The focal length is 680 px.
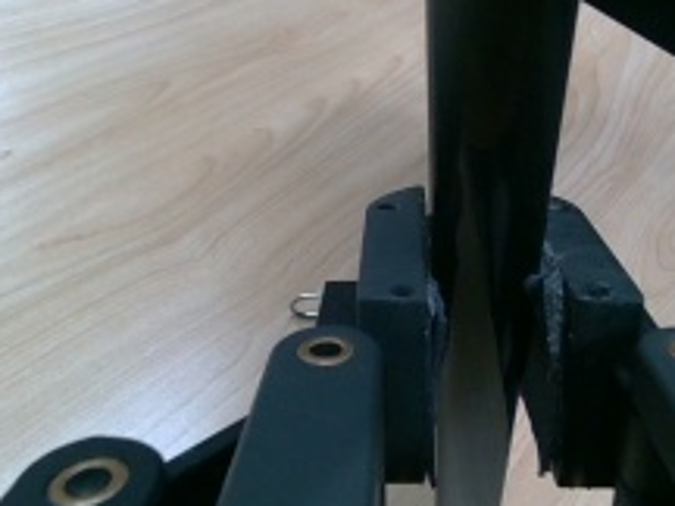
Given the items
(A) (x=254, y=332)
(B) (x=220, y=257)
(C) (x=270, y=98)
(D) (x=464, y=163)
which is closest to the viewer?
(D) (x=464, y=163)

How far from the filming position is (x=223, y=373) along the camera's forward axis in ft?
0.937

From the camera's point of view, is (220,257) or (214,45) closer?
(220,257)

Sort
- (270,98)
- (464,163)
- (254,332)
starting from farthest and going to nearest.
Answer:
(270,98) → (254,332) → (464,163)

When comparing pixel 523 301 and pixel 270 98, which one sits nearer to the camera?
pixel 523 301

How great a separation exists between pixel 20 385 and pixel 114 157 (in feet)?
0.424

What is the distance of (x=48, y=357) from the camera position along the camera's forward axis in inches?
10.86

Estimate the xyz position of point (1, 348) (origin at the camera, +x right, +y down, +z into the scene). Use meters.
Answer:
(-0.129, 0.037, 0.274)

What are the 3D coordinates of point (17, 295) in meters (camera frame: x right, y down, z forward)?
(-0.130, 0.017, 0.290)

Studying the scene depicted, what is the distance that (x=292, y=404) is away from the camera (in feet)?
0.222

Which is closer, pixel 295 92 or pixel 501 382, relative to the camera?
pixel 501 382

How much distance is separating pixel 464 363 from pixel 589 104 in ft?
1.474

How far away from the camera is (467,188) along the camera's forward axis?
0.078 m

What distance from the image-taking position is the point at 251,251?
13.02 inches

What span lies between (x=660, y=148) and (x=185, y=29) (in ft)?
1.107

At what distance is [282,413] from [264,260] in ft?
0.866

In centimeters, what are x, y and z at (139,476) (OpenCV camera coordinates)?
(-1.7, 2.0, 6.2)

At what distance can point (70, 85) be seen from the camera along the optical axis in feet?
1.242

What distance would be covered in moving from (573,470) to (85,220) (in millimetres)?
282

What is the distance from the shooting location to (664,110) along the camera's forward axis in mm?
507

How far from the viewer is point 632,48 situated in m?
0.563

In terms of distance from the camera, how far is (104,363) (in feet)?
0.913

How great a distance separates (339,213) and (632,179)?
21.5cm
